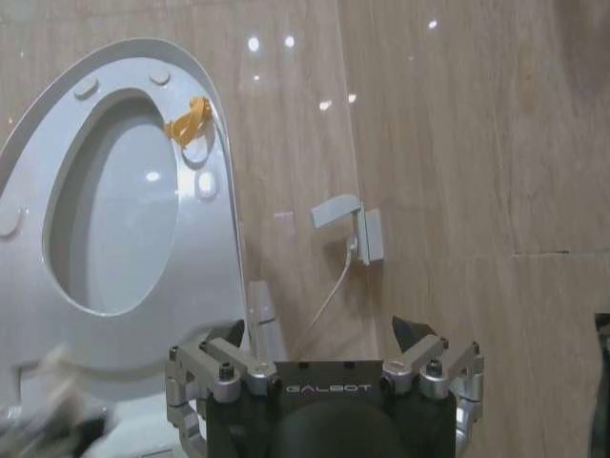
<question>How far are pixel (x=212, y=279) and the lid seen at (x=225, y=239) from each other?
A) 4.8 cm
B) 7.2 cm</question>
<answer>A</answer>
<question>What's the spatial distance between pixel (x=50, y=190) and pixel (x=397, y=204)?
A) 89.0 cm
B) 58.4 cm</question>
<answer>B</answer>
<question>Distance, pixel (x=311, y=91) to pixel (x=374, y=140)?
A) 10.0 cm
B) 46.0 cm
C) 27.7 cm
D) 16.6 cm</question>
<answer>C</answer>
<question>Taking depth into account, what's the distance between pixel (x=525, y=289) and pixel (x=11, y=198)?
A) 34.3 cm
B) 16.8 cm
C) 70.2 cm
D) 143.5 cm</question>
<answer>C</answer>
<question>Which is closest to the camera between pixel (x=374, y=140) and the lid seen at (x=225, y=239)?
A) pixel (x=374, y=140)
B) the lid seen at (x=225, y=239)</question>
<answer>B</answer>
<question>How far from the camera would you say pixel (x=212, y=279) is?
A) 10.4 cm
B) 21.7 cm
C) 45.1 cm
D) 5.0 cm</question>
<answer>C</answer>
